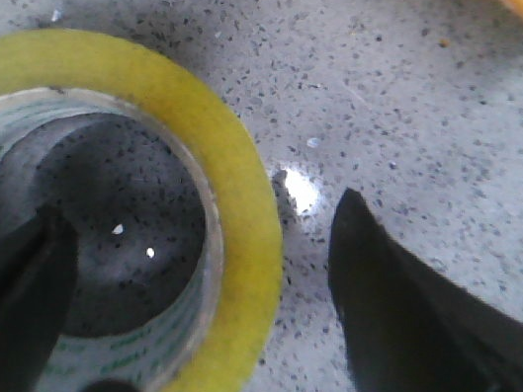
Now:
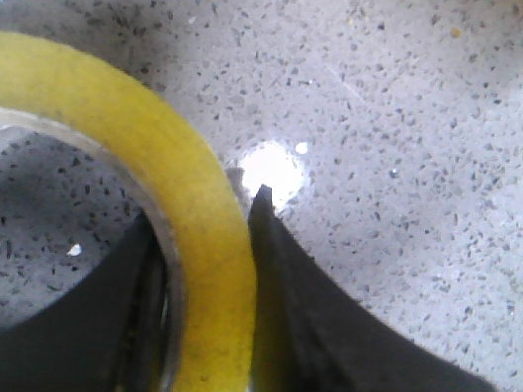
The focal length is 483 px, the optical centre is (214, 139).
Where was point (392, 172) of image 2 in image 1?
[392, 164]
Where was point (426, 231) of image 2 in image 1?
[423, 217]
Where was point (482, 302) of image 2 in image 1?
[477, 282]
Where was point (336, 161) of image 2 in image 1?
[342, 154]
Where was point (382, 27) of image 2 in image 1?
[379, 38]
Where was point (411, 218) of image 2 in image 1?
[410, 205]
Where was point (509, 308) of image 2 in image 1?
[501, 288]
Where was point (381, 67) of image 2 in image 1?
[379, 73]
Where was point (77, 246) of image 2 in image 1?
[120, 226]
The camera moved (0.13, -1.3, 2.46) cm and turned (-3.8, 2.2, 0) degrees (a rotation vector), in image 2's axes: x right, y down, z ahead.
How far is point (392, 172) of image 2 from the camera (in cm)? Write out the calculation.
Match in image 1: (392, 164)
Lens distortion: small
Corrected for the turn = (392, 164) rotated by (3.8, -2.2, 0) degrees = (371, 132)
Shift in y = 132 - 172 = -40 px
Pixels from centre = 132 - 139 = -7 px
Depth = (focal length * move down - pixels from centre * move ahead) / shift = (483 * (-1.3) - (-7) * 2.46) / (-40) = (-627.9 - (-17.22)) / (-40) = -610.68 / (-40) = 15.3 cm
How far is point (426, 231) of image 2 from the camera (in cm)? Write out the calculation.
Match in image 1: (423, 217)
Lens distortion: small
Corrected for the turn = (423, 217) rotated by (3.8, -2.2, 0) degrees = (400, 183)
Shift in y = 183 - 231 = -48 px
Pixels from centre = 183 - 139 = 44 px
Depth = (focal length * move down - pixels from centre * move ahead) / shift = (483 * (-1.3) - 44 * 2.46) / (-48) = (-627.9 - 108.24) / (-48) = -736.14 / (-48) = 15.3 cm
